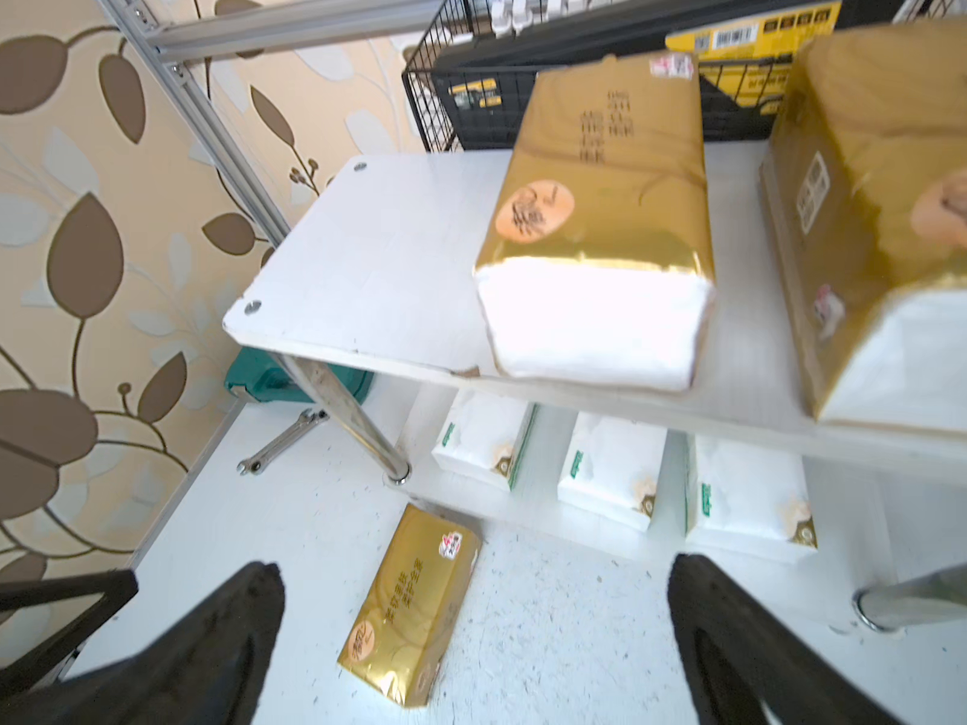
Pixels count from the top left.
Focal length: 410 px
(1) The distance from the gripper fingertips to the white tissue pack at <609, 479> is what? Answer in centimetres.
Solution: approx 32.3 centimetres
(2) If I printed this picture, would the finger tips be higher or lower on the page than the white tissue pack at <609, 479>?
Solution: The finger tips are lower in the picture.
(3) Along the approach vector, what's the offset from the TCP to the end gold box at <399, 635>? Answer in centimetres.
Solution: About 17.7 centimetres along the axis.
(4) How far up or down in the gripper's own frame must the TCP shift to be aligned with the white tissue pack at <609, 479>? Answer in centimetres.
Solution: It's 18.1 centimetres down in the gripper's frame.
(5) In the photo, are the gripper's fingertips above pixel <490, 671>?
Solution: Yes.
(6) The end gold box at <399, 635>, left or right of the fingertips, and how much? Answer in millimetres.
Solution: Estimate: 67 millimetres left.
